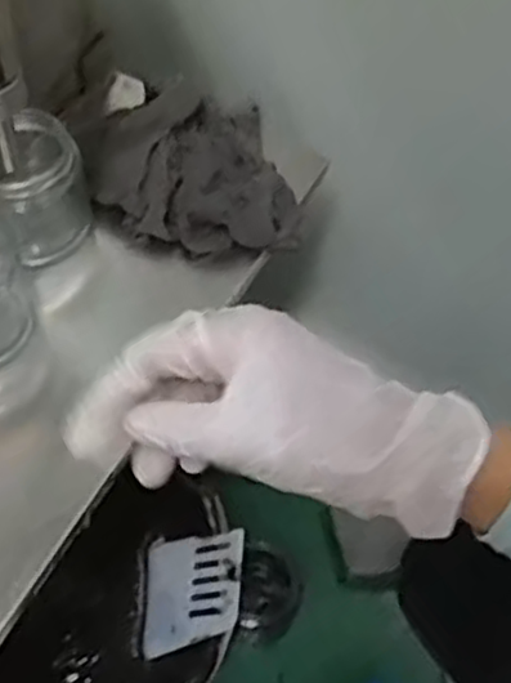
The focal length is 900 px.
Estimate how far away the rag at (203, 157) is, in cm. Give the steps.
Edges: (89, 181), (288, 183)
Real span ≈ 11.5 cm
Span in pixels = √((288 − 89)² + (183 − 181)²) = 199 px
Distance = focal length × real span / span in pixels = 900 × 11.5 / 199 = 52.0 cm
